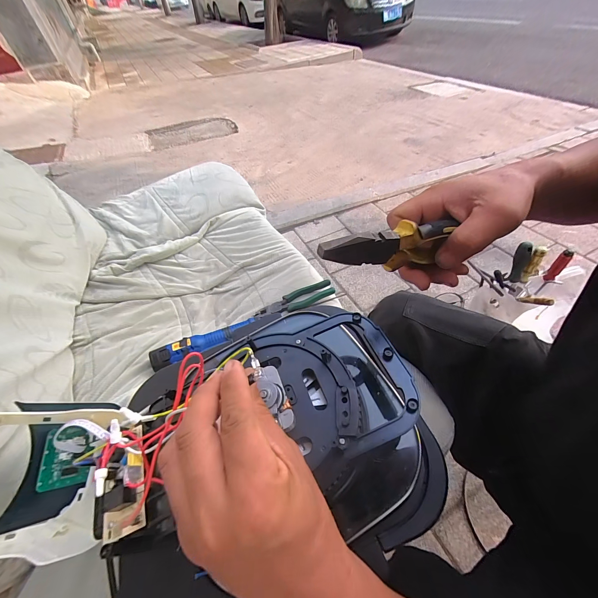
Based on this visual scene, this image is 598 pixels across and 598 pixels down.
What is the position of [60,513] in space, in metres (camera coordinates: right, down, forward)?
(-0.276, 0.248, 0.319)

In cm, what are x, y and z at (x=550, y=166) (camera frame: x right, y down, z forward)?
(25.8, -13.6, 28.4)

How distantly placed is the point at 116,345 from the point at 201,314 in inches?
7.56

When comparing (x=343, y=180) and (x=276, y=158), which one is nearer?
(x=343, y=180)

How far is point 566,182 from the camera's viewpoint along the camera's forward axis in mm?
298

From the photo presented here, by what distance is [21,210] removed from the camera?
636 mm

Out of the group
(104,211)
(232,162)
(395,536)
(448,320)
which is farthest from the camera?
(232,162)

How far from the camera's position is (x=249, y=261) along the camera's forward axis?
77.3 cm

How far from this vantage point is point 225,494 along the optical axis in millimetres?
151

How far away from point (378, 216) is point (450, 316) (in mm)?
1112

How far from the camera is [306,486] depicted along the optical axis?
0.18 m

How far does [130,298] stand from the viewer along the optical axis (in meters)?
0.70

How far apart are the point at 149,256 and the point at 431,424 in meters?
0.77

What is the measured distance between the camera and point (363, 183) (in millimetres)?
1703

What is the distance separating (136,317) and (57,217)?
349 millimetres

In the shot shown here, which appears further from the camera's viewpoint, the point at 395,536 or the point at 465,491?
the point at 465,491

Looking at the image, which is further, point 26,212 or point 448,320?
point 26,212

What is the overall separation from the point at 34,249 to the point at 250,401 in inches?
28.87

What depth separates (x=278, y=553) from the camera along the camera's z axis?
0.14m

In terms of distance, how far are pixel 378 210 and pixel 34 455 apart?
154.4cm

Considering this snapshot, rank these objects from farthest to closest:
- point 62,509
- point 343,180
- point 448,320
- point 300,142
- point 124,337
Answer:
point 300,142 → point 343,180 → point 124,337 → point 448,320 → point 62,509

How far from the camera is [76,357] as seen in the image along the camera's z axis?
59.8 cm

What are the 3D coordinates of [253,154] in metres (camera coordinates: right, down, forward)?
(-0.338, -1.085, 2.073)
